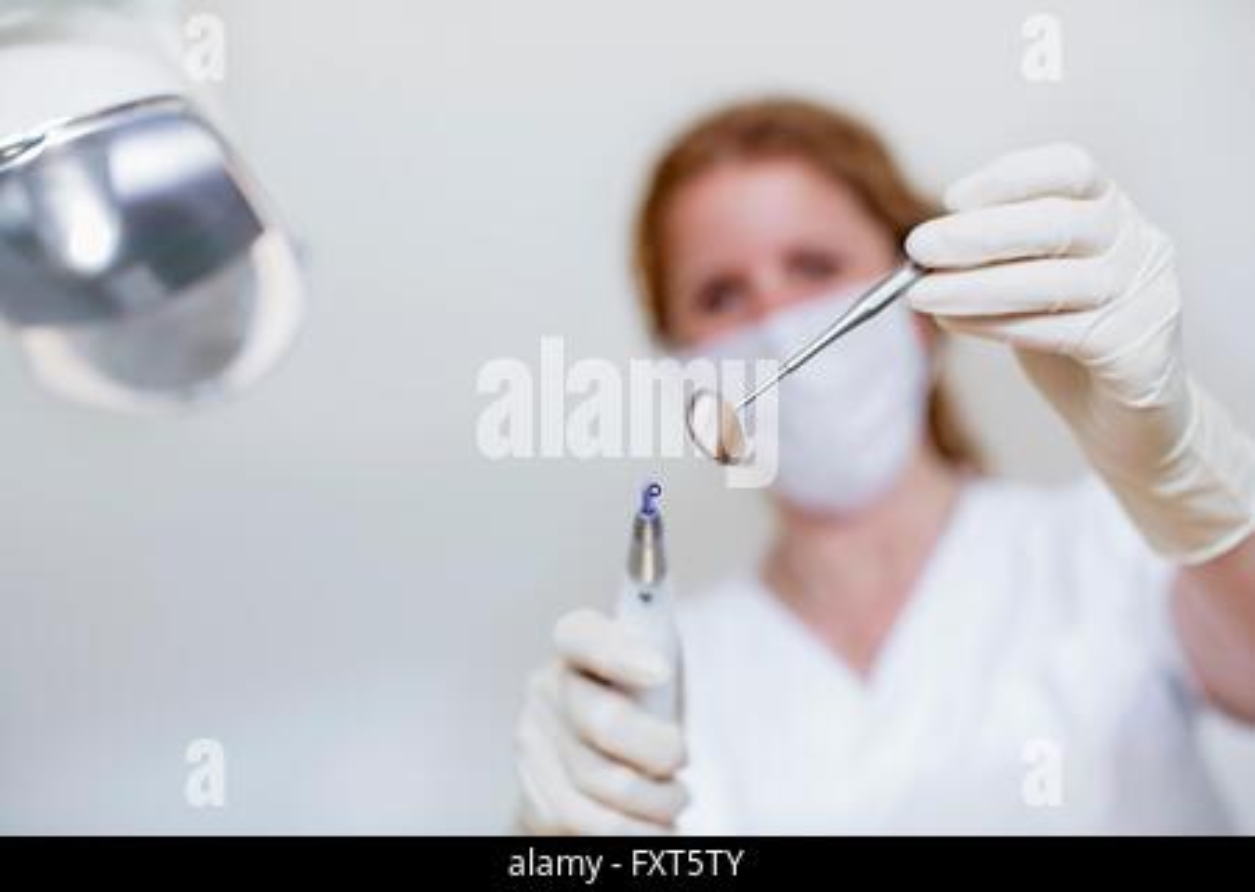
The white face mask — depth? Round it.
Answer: About 105 centimetres
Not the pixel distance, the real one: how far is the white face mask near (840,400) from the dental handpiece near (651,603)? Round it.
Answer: About 18 centimetres
